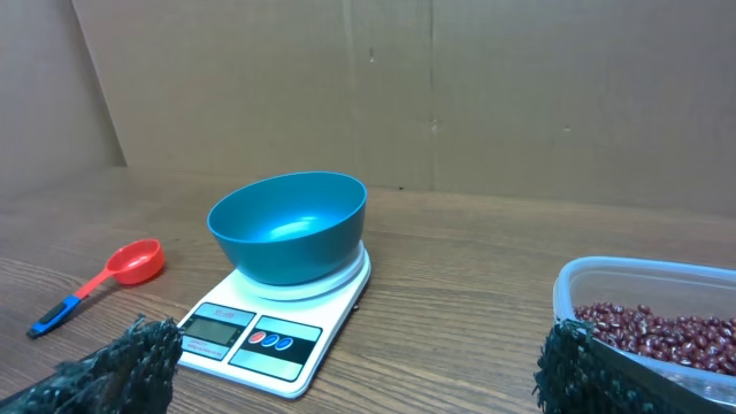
Query: Measured side to side, is the blue bowl larger than 12 in?
Result: Nope
Query: Pick the nearer of the white scale and the scoop at column 133, row 266.
Result: The white scale
Query: how far away is the scoop at column 133, row 266 from the white scale at column 261, row 328
Result: About 8.6 in
